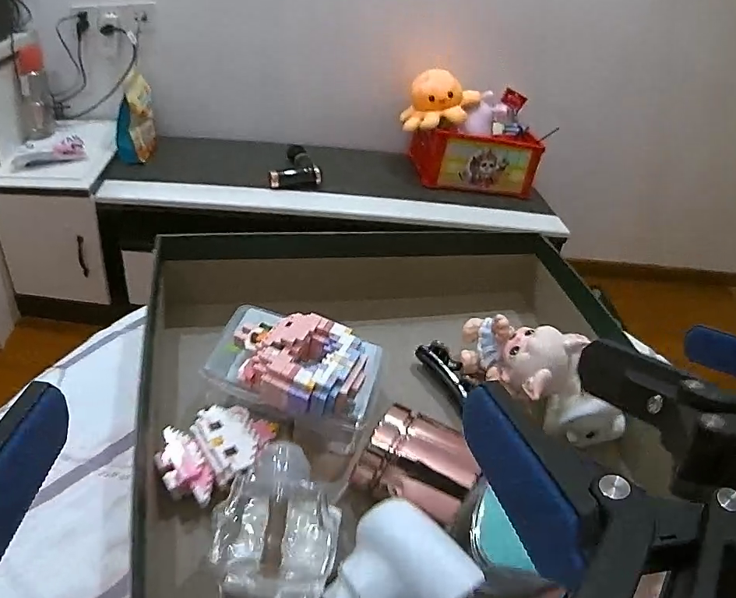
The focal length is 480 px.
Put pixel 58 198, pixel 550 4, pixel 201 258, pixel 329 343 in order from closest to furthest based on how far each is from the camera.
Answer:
1. pixel 329 343
2. pixel 201 258
3. pixel 58 198
4. pixel 550 4

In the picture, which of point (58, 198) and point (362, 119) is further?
point (362, 119)

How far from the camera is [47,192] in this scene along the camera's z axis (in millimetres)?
869

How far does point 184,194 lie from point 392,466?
93.6 centimetres

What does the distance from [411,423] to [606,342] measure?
0.096 metres

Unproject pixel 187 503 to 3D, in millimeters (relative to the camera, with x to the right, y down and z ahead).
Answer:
(-79, 98, 200)

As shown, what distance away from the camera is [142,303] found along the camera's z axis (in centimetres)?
112.9

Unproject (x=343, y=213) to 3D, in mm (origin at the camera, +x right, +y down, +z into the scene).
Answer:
(-53, -184, 1033)

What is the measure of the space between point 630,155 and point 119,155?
165.3 centimetres

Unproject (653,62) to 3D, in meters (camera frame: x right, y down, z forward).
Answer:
(1.021, -0.730, 1.273)

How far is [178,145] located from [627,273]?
70.54 inches

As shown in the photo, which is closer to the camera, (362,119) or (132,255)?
(132,255)

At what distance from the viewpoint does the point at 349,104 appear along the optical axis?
4.093 ft

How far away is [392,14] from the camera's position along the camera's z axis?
3.618 ft

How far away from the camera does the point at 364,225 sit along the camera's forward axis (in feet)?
3.473

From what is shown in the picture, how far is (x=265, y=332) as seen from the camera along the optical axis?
22.6cm

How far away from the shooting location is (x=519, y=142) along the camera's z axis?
3.804 ft

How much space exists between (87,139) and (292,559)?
47.34 inches

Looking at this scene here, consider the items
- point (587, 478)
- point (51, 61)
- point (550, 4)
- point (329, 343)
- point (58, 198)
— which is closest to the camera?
point (587, 478)

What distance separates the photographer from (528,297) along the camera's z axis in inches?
14.36

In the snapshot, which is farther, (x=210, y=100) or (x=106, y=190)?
(x=210, y=100)

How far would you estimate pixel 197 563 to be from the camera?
179mm

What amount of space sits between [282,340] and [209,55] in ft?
3.781
